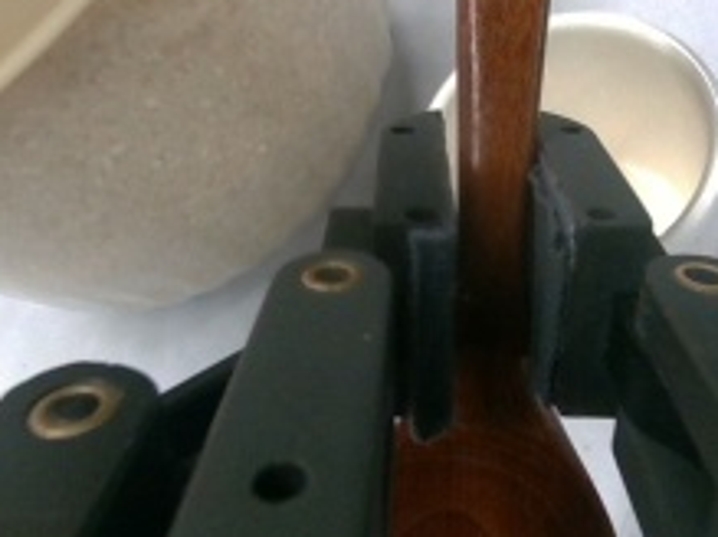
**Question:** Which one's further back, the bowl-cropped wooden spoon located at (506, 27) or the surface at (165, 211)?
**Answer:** The surface at (165, 211)

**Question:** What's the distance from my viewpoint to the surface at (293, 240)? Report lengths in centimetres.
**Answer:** ~24.3 centimetres

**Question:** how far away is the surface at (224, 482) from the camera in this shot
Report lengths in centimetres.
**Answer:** ~5.6 centimetres

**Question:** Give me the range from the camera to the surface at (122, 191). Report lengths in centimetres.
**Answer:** ~16.7 centimetres

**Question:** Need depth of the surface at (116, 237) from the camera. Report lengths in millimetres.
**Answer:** ~180 millimetres

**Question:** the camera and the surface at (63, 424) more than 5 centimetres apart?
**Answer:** Yes

